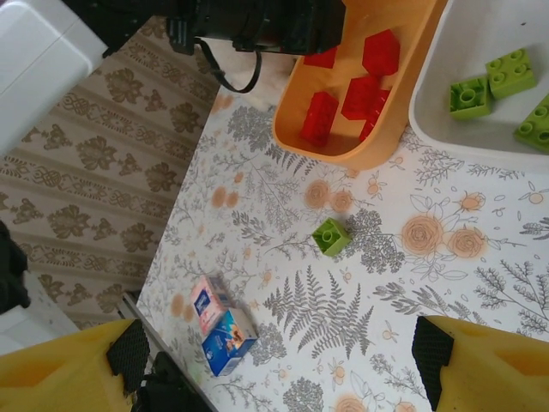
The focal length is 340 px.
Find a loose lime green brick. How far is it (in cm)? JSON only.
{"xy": [331, 236], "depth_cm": 37.8}
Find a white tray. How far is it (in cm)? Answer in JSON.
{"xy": [429, 116], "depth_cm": 31.4}
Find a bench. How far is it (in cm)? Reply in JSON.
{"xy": [403, 283], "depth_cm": 33.0}
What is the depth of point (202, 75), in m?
0.74
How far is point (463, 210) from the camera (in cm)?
31.1
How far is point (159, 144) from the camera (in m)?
0.71
